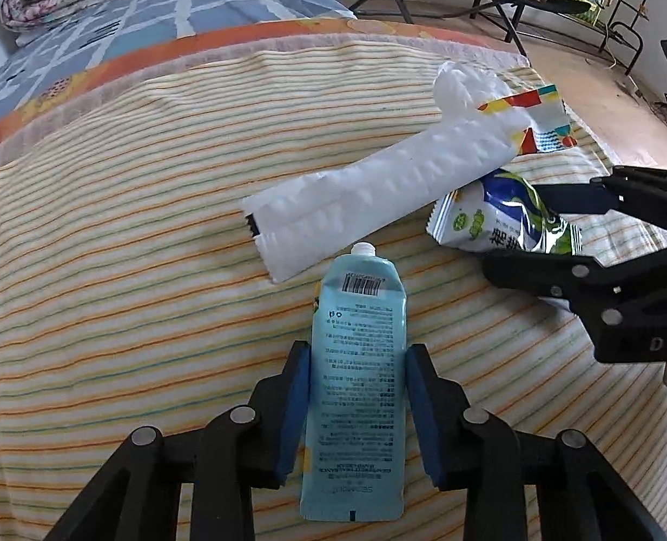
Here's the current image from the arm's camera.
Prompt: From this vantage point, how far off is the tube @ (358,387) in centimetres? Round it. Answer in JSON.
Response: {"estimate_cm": 11}

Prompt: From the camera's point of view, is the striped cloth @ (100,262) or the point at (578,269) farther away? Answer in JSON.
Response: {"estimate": "striped cloth @ (100,262)"}

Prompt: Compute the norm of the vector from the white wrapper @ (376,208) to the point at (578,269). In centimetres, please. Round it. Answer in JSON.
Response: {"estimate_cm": 9}

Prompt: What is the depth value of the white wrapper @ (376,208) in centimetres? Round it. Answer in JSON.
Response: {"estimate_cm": 14}

